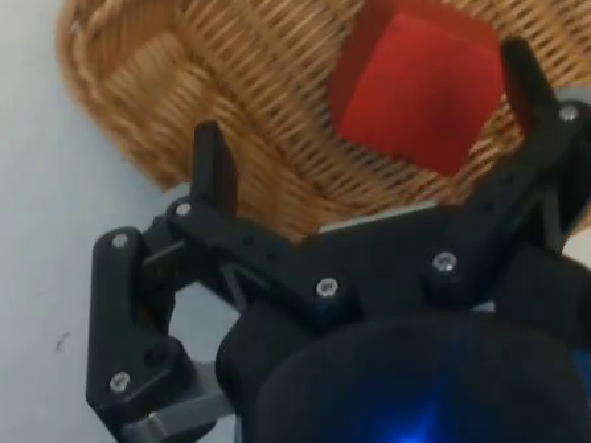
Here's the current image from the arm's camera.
The distance from the camera to point (274, 36) is 12.8 inches.
The distance between the lens and point (183, 171) is 12.1 inches.
When point (246, 176) and point (57, 262) are compared by camera distance, the farther is point (57, 262).
Between point (110, 193) and point (189, 163), the more distant from the lens is point (110, 193).
In this image, the depth of point (278, 159) is roughly 13.9 inches.
